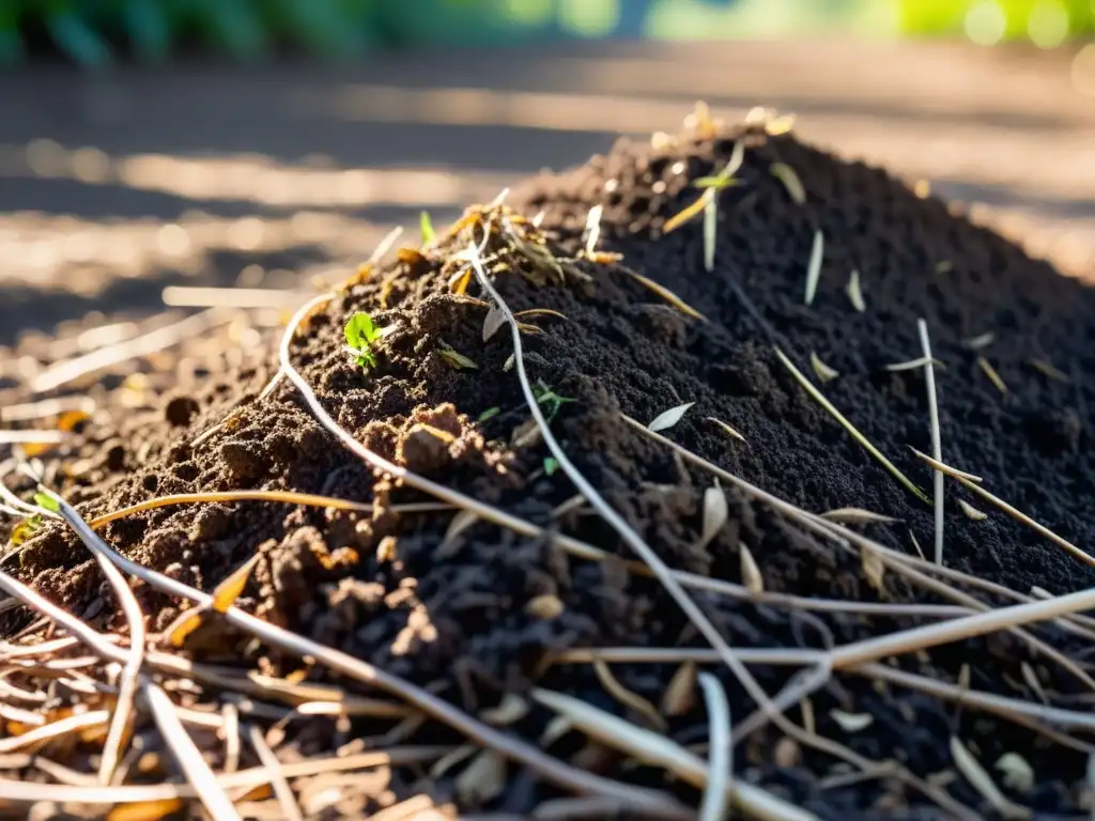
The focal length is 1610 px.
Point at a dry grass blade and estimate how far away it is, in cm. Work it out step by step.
Position in the image: (621, 521)
Opposite edges: (469, 248), (766, 712)
Span in pixels = sqrt((766 - 469)^2 + (712 - 248)^2) = 551 px
Real span: about 12.0 cm
Distance from the camera = focal length * real span / span in pixels = 1610 * 12.0 / 551 = 35.1 cm
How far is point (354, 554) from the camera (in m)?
0.36
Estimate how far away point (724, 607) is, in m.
0.35
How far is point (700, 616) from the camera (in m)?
0.35
